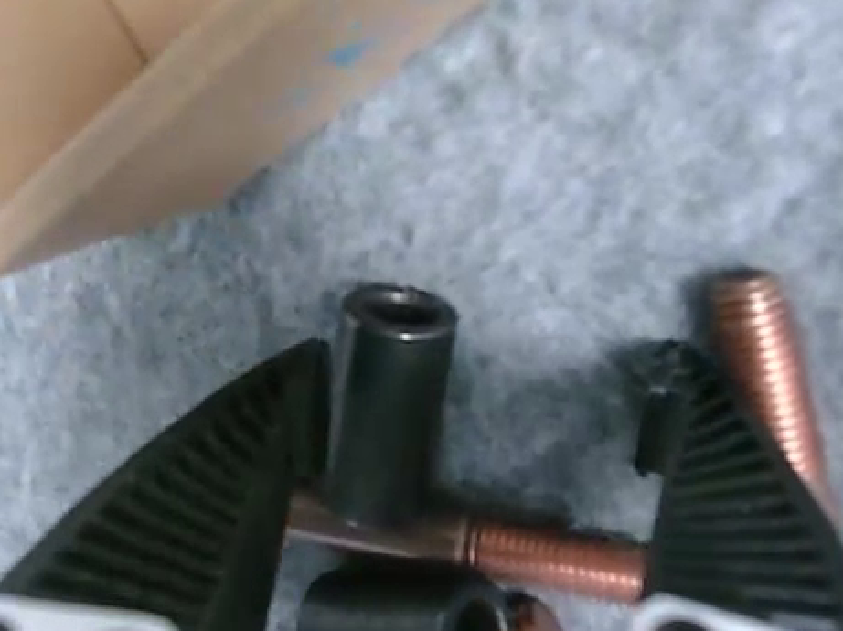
Tell me how far into the scene the black sleeve sits, measured from the camera. In cm, please. Round it. Format: JSON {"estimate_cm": 12}
Tell me how far into the scene the bolt sits, measured from the camera. In cm, please. Round it. Format: JSON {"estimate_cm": 12}
Would the black sleeve go between two walls 4 cm apart? Format: JSON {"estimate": true}
how long the black sleeve in real life
In cm, please. Round it. Format: JSON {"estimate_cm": 4}
